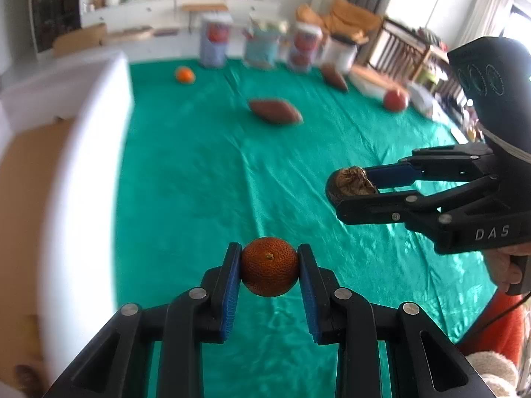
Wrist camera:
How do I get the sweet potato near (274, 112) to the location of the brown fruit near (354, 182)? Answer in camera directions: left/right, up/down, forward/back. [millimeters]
54 millimeters right, then 112 millimeters down, then 168 millimeters back

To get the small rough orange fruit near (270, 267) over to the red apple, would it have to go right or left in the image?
Right

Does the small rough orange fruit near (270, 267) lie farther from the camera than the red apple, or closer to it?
Closer

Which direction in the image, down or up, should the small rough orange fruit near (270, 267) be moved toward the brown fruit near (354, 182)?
Up

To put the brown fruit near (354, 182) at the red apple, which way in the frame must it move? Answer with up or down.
Up

